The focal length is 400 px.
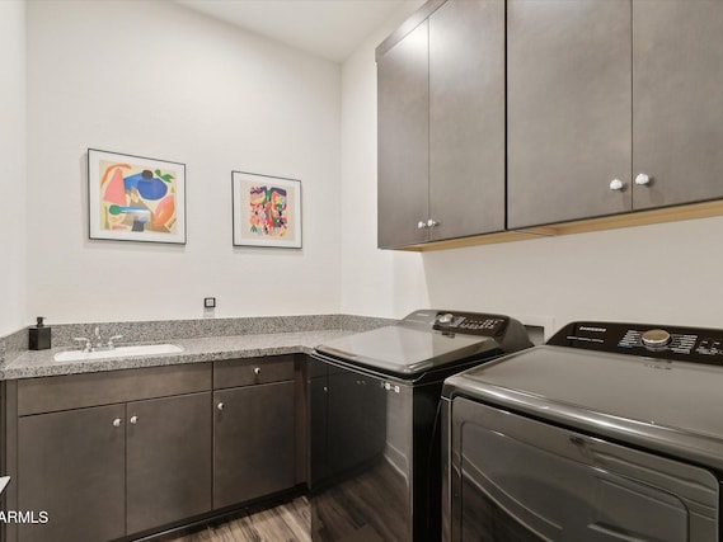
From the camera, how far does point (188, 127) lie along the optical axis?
104 inches

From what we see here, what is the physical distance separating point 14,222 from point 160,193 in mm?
751

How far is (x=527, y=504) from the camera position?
3.04 ft

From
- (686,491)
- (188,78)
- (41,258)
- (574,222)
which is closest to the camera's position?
(686,491)

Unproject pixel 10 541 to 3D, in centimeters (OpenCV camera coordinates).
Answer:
(-147, 113, 169)

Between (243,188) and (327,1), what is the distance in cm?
131

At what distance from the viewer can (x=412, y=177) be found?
1.96 meters

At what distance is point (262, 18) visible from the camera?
2.72 meters

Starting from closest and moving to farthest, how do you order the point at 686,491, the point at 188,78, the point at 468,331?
1. the point at 686,491
2. the point at 468,331
3. the point at 188,78

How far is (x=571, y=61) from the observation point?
1270 millimetres

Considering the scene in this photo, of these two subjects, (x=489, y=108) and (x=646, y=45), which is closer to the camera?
(x=646, y=45)

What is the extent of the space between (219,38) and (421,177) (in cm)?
191

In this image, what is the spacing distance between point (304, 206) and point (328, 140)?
58cm

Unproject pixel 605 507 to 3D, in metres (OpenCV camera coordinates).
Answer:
(0.48, 0.47, 0.79)

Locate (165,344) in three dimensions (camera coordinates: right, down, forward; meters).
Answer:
(-1.18, 0.44, 2.42)

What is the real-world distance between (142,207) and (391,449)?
6.79 feet

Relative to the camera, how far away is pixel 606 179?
46.8 inches

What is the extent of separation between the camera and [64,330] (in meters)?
2.22

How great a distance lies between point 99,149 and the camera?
235 cm

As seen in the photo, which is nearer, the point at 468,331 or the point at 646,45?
the point at 646,45

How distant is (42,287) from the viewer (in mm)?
2192

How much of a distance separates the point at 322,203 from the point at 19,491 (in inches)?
93.0

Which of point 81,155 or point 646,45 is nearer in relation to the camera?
point 646,45
